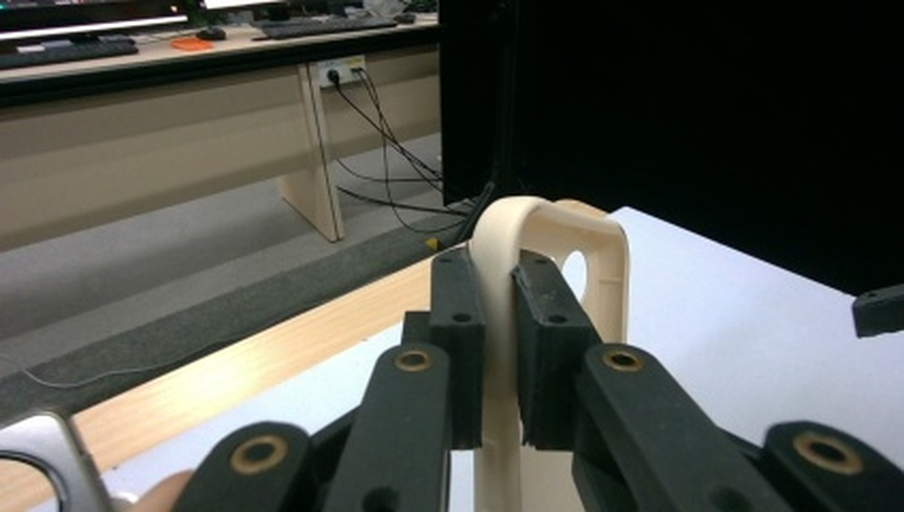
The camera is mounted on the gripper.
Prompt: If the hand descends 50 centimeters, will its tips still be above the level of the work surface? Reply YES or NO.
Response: NO

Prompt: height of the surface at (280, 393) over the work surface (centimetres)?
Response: 1.6 centimeters

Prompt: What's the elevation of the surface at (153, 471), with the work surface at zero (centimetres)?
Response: 2.0 centimeters

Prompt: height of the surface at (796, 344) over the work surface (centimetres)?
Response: 0.0 centimeters

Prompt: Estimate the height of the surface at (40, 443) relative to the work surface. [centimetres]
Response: 14.0 centimeters

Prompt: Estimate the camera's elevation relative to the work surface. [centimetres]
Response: 29.5 centimeters

